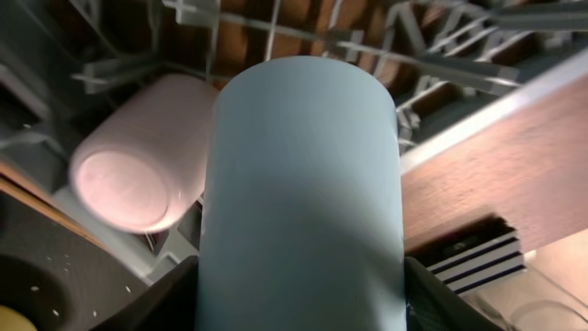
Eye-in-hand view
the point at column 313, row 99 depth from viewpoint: 3.2 in.
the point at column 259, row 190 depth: 3.0 in.
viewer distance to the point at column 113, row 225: 6.1 in.
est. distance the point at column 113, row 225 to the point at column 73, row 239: 6.6 in.
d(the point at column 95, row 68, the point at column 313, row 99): 4.3 in.
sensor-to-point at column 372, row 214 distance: 3.1 in.
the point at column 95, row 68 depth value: 5.2 in.
